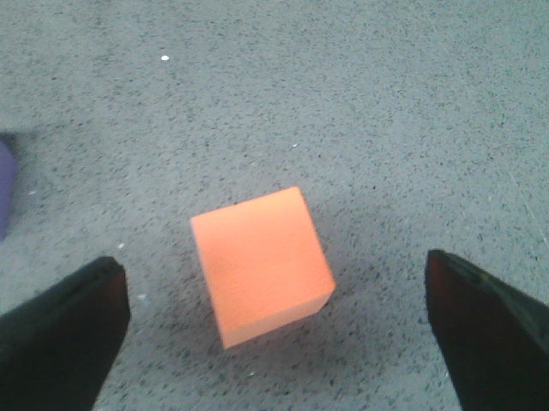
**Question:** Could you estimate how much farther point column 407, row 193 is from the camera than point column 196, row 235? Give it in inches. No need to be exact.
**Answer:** Point column 407, row 193 is 4 in farther back.

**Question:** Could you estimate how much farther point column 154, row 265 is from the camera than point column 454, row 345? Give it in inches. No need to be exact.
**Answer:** Point column 154, row 265 is 7 in farther back.

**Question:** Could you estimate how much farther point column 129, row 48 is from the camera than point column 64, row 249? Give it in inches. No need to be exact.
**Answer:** Point column 129, row 48 is 3 in farther back.

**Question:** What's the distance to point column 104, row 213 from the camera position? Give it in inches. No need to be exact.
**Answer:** It's roughly 11 in from the lens.

